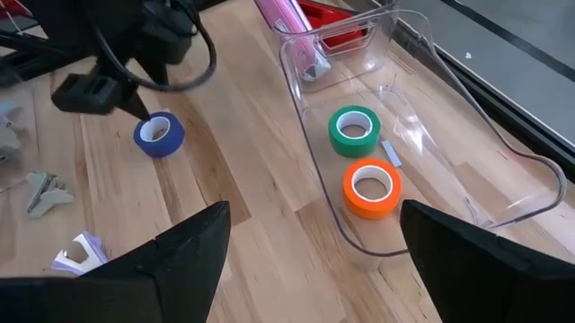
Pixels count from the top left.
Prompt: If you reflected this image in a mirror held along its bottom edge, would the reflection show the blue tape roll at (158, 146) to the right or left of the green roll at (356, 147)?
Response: left

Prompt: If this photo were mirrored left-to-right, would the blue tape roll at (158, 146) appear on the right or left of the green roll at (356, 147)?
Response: right

